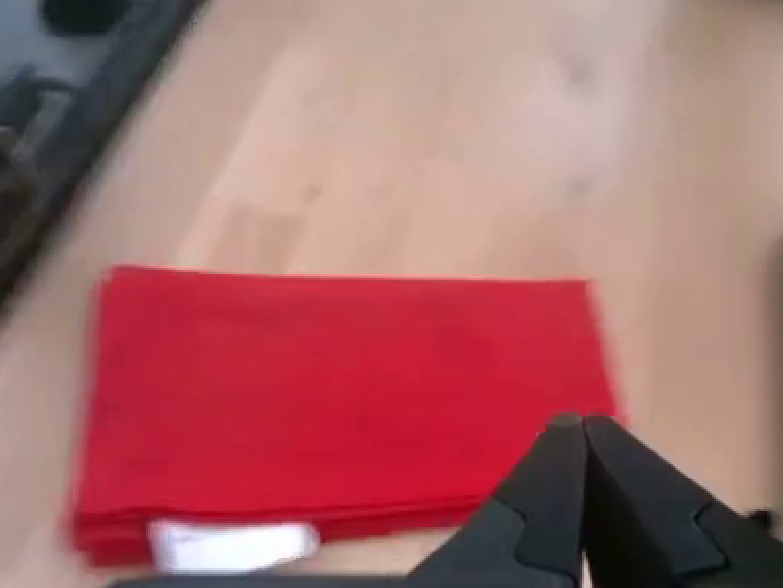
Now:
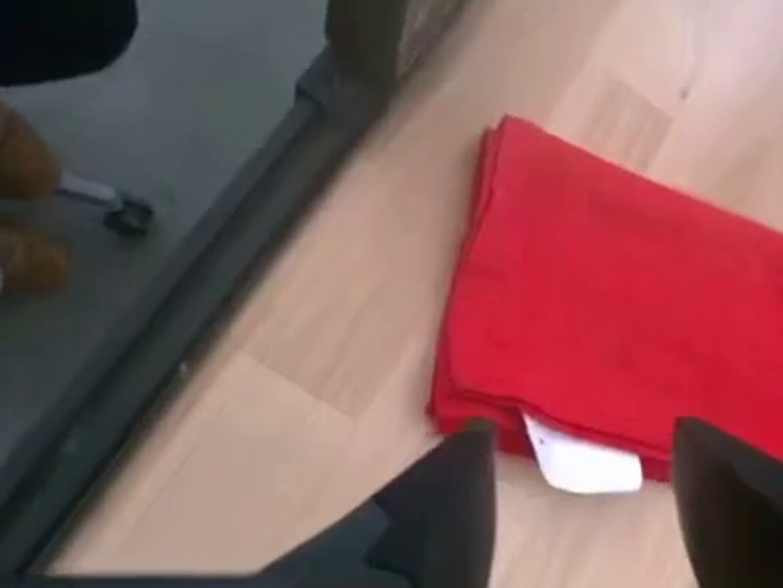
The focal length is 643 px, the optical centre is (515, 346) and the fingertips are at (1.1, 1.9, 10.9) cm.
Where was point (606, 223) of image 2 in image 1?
[240, 327]
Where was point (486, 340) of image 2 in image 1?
[116, 466]
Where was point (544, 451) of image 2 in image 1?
[191, 546]
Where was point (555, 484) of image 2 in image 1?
[202, 573]
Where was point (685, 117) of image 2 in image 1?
[319, 213]
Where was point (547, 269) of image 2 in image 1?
[179, 386]
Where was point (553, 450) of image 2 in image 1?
[202, 543]
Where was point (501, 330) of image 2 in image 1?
[129, 455]
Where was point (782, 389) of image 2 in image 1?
[458, 415]
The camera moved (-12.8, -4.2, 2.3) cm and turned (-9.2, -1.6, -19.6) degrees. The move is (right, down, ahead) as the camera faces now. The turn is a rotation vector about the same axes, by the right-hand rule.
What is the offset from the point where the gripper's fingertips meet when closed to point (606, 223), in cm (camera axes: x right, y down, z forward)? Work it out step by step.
Match in image 1: (240, 327)
Lens distortion: small
Corrected for the turn = (240, 327) rotated by (9.2, 1.6, 19.6) degrees = (293, 134)
Disparity in x = 293 - 606 = -313 px
Pixels from centre = 293 - 515 = -222 px
Depth = (focal length · move right - pixels from centre · move ahead) / disparity = (643 · (-12.8) - (-222) · 2.3) / (-313) = (-8230.4 - (-510.6)) / (-313) = -7719.8 / (-313) = 24.7 cm
Right of the camera = (x - centre x) · depth / focal length = (606 - 515) · 24.7 / 643 = 3.5 cm
Down from the camera = (y - centre y) · depth / focal length = (223 - 346) · 24.7 / 643 = -4.7 cm
Offset = (right, down, depth) - fingertips = (3.5, -4.7, 24.7) - (1.1, 1.9, 10.9) = (2.4, -6.6, 13.8) cm
Is that point where the fingertips would close? no
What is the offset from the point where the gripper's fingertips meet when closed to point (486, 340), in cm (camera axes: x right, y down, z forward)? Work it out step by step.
Match in image 1: (116, 466)
Lens distortion: small
Corrected for the turn = (116, 466) rotated by (9.2, 1.6, 19.6) degrees = (141, 228)
Disparity in x = 141 - 486 = -345 px
Pixels from centre = 141 - 515 = -374 px
Depth = (focal length · move right - pixels from centre · move ahead) / disparity = (643 · (-12.8) - (-374) · 2.3) / (-345) = (-8230.4 - (-860.2)) / (-345) = -7370.2 / (-345) = 21.4 cm
Right of the camera = (x - centre x) · depth / focal length = (486 - 515) · 21.4 / 643 = -1.0 cm
Down from the camera = (y - centre y) · depth / focal length = (340 - 346) · 21.4 / 643 = -0.2 cm
Offset = (right, down, depth) - fingertips = (-1.0, -0.2, 21.4) - (1.1, 1.9, 10.9) = (-2.1, -2.1, 10.5) cm
Is that point where the fingertips would close? no
